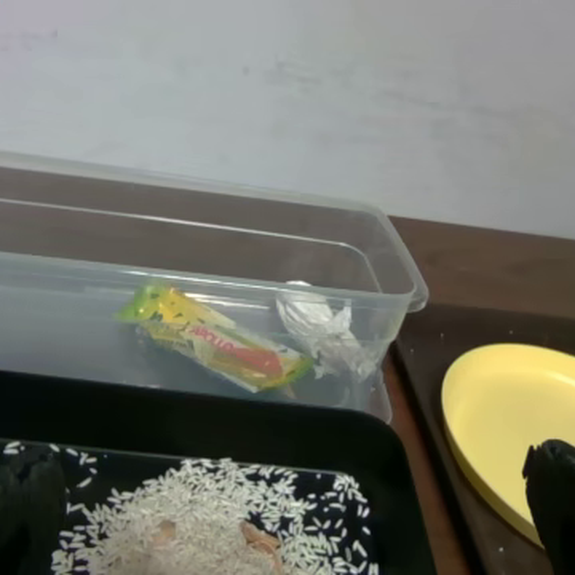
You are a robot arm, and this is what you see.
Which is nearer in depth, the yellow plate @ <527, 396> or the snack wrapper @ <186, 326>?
The snack wrapper, I think.
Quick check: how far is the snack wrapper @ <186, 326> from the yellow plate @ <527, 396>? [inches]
Around 10.2 in, point to point.
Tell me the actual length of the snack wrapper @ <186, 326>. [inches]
Estimated 4.0 in.
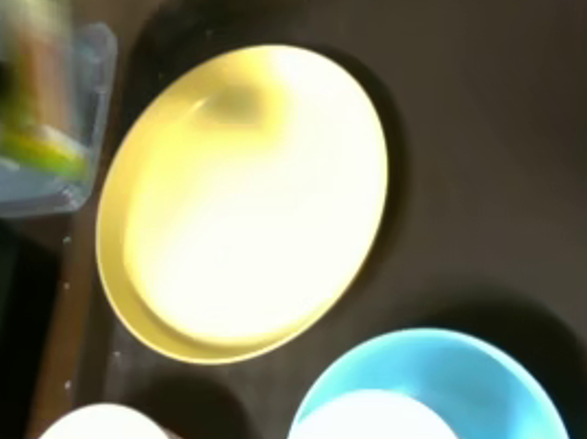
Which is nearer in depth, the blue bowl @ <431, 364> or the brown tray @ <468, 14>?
The blue bowl, I think.
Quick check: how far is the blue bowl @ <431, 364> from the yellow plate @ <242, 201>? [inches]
Around 6.2 in, point to point.
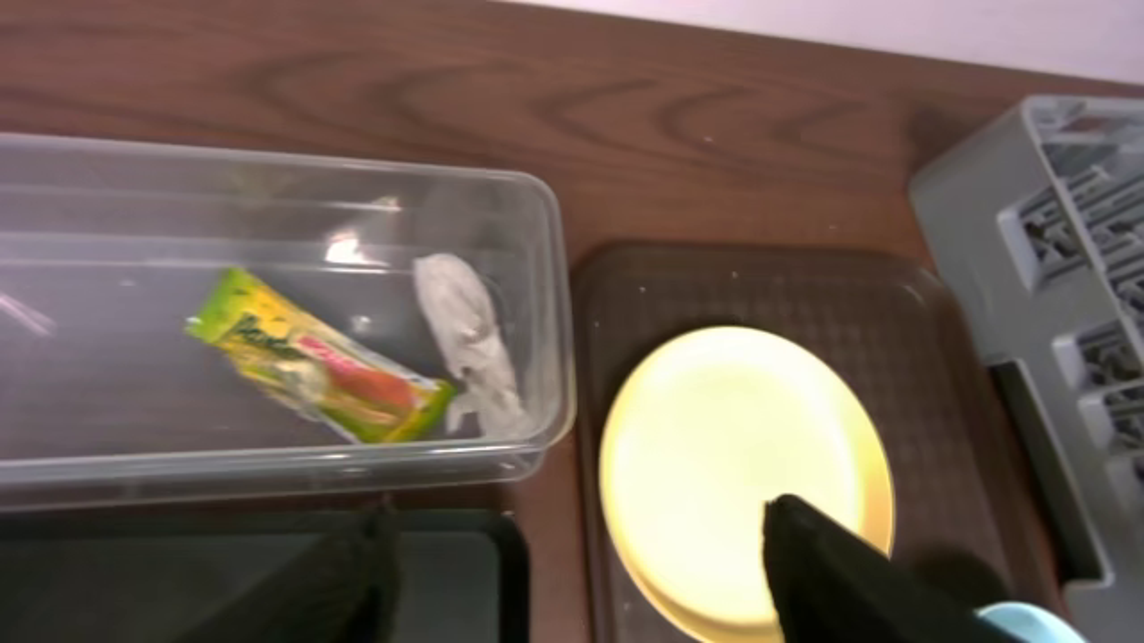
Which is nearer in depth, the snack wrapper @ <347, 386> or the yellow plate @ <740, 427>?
The snack wrapper, I think.
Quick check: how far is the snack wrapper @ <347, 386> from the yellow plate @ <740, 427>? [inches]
Around 9.2 in, point to point.
